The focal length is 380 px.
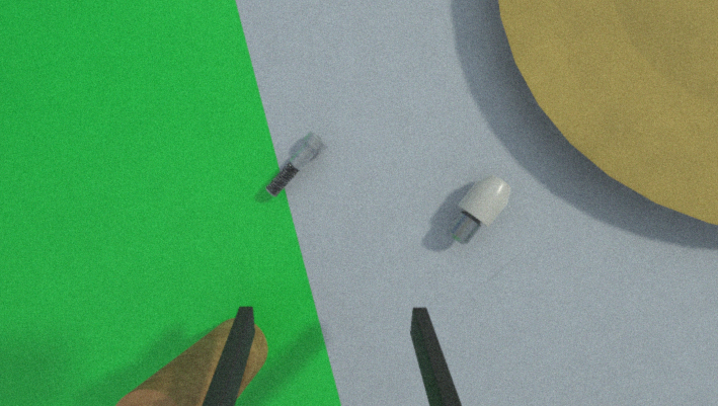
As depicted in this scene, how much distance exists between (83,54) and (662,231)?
0.324 meters

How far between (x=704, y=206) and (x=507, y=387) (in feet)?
0.390

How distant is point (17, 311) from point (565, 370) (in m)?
0.319

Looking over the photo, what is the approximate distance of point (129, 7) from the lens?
210 millimetres

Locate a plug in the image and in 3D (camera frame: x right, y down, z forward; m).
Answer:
(479, 208), at (0.055, 0.002, 0.177)

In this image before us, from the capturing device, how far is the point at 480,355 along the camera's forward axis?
19.6 centimetres

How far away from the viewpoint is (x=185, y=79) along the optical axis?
0.208 meters

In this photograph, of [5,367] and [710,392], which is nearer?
[710,392]

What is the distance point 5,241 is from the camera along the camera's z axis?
0.738 feet

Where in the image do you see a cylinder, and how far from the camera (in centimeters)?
[178,392], 13.7 centimeters

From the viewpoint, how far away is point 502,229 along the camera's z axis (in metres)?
0.193

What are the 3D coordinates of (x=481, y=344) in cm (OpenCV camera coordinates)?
(6.2, 7.2, 19.6)

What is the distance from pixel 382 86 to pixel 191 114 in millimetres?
108

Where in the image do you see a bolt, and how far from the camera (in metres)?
(297,163), 0.193 metres

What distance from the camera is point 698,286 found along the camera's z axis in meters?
0.185

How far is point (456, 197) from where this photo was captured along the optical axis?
7.66 inches

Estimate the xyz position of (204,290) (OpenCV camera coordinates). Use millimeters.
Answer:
(-89, 50, 212)

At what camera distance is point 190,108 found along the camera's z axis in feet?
0.684
